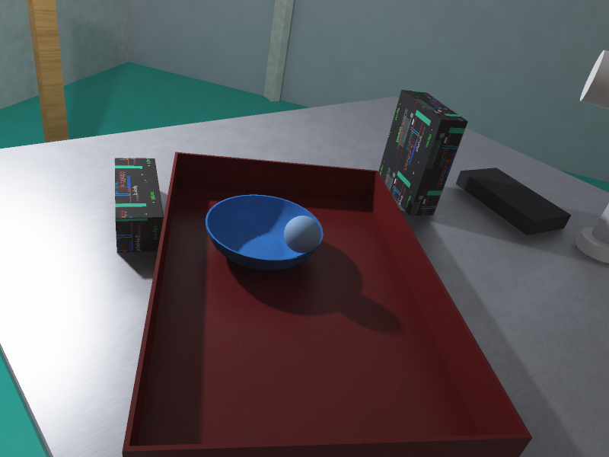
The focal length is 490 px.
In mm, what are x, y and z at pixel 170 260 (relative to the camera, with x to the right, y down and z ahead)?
(-208, 49, 754)

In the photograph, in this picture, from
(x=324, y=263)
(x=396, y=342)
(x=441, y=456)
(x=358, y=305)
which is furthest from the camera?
(x=324, y=263)

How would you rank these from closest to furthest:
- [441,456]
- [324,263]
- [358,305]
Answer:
[441,456] < [358,305] < [324,263]

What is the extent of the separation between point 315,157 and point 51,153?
572mm

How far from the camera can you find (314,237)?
71.4 centimetres

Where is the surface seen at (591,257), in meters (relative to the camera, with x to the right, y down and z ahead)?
(0.584, 0.060, 0.990)

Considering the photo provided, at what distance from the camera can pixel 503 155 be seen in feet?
4.633

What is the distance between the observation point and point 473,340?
610mm

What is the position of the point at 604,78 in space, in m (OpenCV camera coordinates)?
(0.377, -0.189, 0.609)

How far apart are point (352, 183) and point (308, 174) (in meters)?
0.096

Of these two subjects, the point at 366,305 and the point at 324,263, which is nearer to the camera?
the point at 366,305

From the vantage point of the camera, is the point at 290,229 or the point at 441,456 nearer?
the point at 441,456

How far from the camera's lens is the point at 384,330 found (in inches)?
27.69

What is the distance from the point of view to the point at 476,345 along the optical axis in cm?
60.2

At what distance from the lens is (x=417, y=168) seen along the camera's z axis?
97.7 cm

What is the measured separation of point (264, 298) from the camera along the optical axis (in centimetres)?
71.7

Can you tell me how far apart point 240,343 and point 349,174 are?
0.467 metres

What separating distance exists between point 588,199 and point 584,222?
0.160 m

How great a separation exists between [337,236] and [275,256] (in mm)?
144

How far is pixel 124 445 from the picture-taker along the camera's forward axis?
0.420 m

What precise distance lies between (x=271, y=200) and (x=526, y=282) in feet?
1.580

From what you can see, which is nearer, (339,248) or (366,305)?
(366,305)

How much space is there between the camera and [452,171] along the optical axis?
4.093 feet
